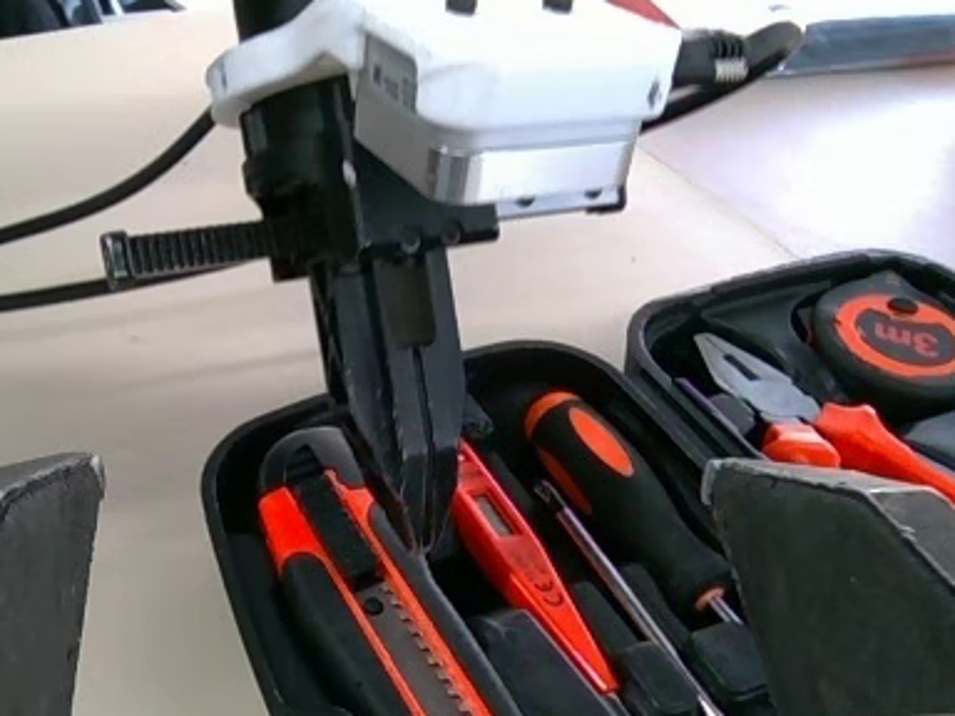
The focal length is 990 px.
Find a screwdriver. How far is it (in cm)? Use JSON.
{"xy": [605, 476], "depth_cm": 27.9}
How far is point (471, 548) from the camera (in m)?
0.270
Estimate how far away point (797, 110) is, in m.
0.467
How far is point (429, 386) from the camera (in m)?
0.233
